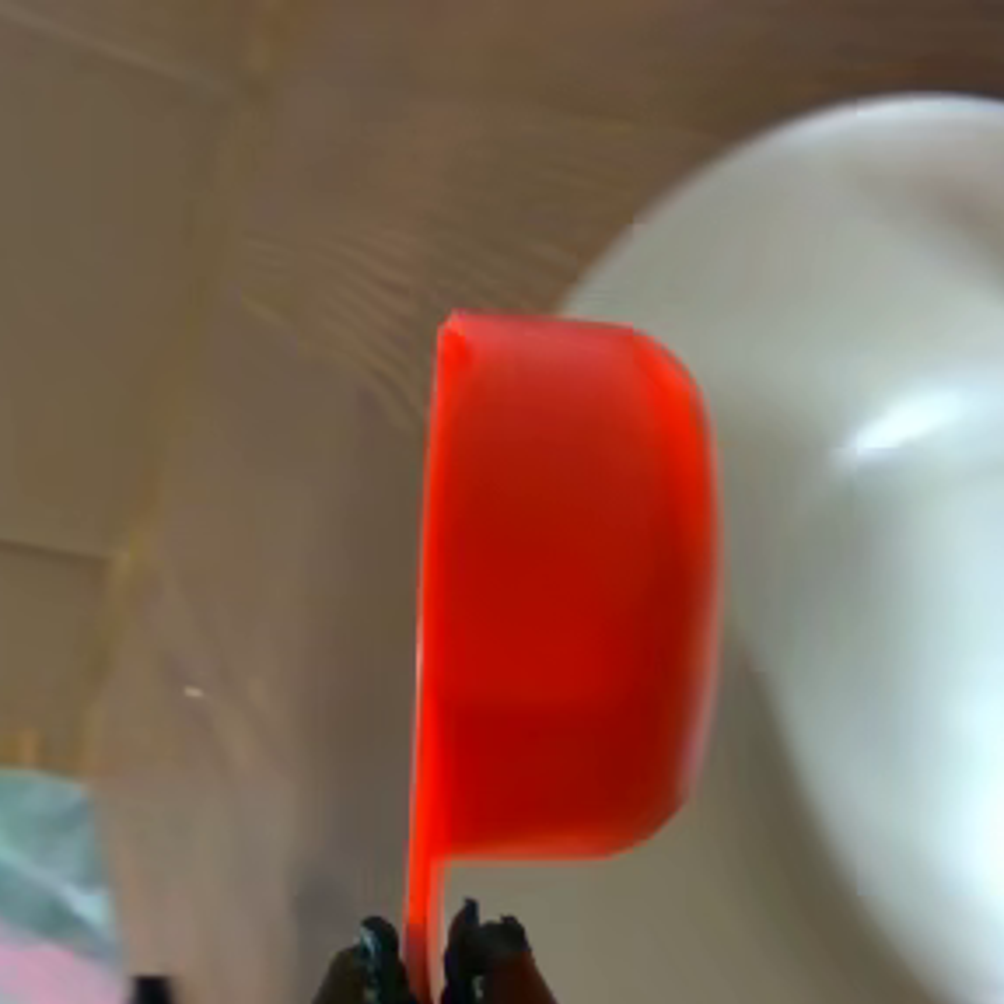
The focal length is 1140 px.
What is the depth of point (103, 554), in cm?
96.2
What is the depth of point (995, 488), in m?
0.194
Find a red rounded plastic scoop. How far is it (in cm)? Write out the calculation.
Position in the image: (568, 592)
Edge pixels: (420, 658), (710, 673)
Size in pixels = √((710 - 420)² + (673 - 658)²) = 290 px
Actual size ≈ 2.7 cm
Distance from the camera = focal length · actual size / size in pixels = 1140 · 2.7 / 290 = 10.6 cm
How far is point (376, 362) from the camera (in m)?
0.558
